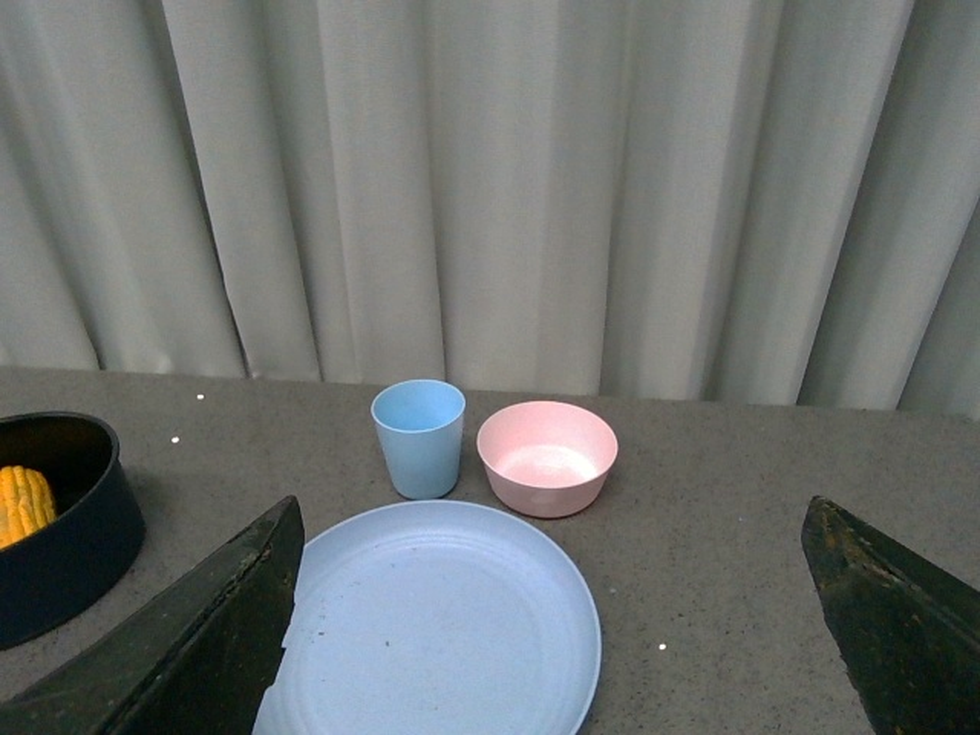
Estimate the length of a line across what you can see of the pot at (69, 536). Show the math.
Physical size ≈ 15.8 cm
Edge pixels: (73, 412), (73, 616)
Apparent size = 616 − 412 = 204 px
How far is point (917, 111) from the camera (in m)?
0.524
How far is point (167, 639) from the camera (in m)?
0.067
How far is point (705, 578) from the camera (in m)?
0.454
